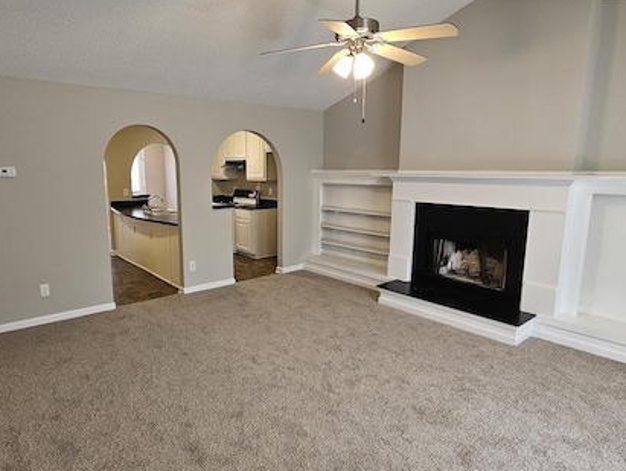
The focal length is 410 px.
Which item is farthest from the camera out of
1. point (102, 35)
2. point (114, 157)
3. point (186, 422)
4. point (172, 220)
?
point (114, 157)

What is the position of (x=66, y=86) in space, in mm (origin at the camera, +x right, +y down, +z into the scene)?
(-2291, -1376, 3553)

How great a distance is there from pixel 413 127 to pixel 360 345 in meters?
2.49

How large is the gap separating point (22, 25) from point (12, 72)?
0.69m

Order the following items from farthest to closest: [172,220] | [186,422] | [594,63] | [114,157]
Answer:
[114,157] > [172,220] > [594,63] > [186,422]

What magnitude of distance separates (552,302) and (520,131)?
5.04ft

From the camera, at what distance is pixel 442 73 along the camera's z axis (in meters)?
4.33

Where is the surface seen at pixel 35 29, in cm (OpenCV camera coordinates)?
(-203, -150, 279)

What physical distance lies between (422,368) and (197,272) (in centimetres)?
280

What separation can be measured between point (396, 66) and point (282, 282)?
2976 millimetres

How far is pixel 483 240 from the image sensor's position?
4288mm

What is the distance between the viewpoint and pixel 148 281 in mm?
5276

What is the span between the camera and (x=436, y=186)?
436cm

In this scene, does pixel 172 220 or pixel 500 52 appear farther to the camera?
pixel 172 220

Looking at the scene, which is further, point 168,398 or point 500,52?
point 500,52

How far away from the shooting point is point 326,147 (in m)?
5.95

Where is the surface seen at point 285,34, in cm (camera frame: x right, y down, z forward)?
(-27, -179, 366)

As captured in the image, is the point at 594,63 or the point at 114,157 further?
the point at 114,157

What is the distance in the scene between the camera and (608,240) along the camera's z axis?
374 centimetres

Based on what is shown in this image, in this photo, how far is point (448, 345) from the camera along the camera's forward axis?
3.55 m

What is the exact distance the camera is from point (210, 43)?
3521 mm

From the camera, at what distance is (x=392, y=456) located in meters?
2.14

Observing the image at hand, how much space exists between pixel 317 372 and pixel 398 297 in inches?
66.5
